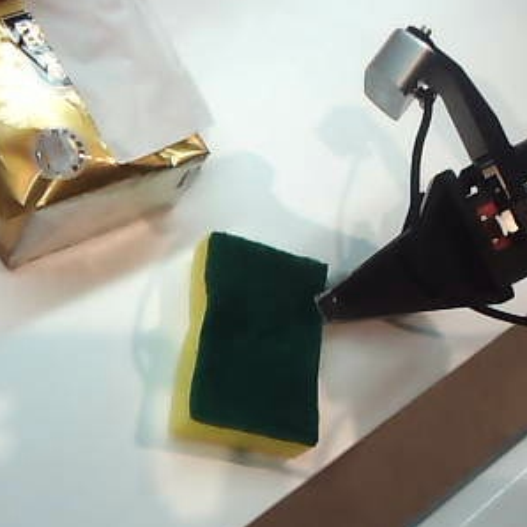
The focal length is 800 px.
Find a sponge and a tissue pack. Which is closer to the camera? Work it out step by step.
Sponge: pixel (255, 343), depth ≈ 40.4 cm
Tissue pack: pixel (30, 115), depth ≈ 34.9 cm
Depths: 34.9 < 40.4
Closer: tissue pack
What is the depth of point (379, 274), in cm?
36.7
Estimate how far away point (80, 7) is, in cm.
37.6
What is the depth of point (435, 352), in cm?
49.1
